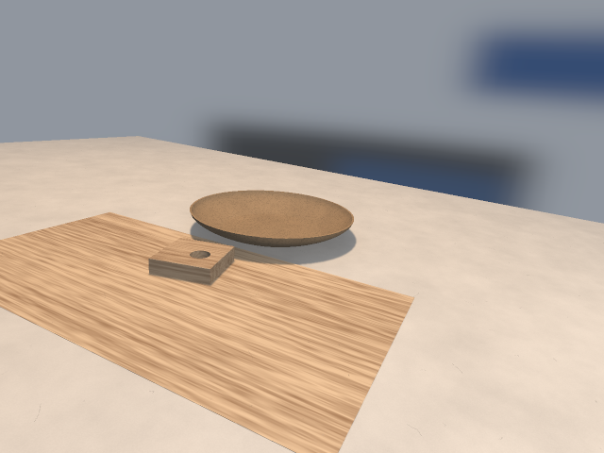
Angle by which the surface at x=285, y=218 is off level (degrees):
2
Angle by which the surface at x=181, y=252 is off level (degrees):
0
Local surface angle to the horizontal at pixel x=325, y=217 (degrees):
27
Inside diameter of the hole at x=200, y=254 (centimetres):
2
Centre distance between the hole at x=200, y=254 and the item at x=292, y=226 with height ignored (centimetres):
16
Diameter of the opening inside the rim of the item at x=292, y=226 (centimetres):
22
